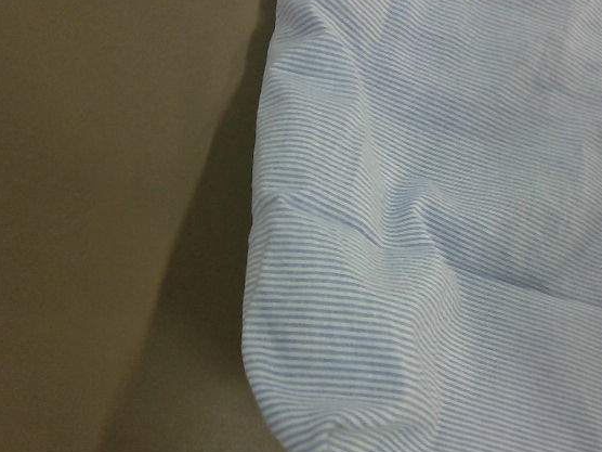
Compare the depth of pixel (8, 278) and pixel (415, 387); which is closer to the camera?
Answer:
pixel (415, 387)
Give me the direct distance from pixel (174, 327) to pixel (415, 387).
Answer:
112 millimeters
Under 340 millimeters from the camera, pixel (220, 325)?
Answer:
yep
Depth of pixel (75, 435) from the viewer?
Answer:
217 millimeters
